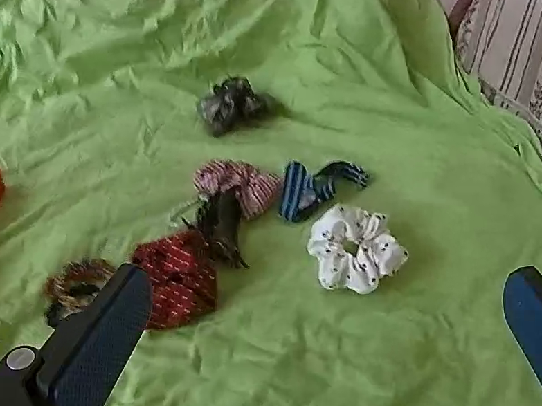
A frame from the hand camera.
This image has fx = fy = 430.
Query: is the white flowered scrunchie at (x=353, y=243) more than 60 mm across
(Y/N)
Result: Y.
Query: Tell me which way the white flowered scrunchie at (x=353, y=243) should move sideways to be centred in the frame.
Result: Left.
